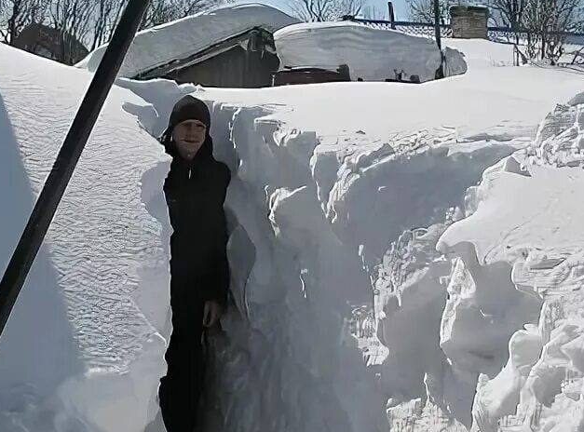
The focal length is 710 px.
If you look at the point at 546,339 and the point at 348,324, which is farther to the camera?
the point at 348,324

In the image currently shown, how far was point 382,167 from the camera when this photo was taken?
3.39m

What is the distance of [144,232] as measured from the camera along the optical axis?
9.88ft

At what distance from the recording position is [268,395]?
3790 mm

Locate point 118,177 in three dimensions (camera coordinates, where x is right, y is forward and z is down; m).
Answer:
(-0.83, 3.35, -0.18)

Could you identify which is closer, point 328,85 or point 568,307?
point 568,307

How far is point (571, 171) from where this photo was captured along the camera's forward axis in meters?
2.72

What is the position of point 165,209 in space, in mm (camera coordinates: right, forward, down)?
(-591, 3276, -33)

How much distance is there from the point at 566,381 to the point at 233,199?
8.69ft

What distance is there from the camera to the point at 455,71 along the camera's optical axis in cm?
1090

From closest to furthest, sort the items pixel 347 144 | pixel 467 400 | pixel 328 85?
pixel 467 400
pixel 347 144
pixel 328 85

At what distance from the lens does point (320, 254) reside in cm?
362

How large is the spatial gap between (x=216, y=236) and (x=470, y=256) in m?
1.84

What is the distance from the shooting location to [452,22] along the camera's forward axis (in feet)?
54.1

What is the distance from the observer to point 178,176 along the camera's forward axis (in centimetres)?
398

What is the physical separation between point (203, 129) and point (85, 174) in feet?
3.05

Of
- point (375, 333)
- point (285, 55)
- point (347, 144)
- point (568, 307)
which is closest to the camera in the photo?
point (568, 307)

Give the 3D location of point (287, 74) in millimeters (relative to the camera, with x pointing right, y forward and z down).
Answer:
(-61, 8769, -1773)

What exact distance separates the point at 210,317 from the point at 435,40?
31.1 ft

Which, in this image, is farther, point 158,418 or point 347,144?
point 347,144

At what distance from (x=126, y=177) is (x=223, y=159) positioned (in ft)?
3.95

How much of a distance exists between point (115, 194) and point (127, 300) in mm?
756

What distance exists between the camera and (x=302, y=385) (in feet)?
11.6
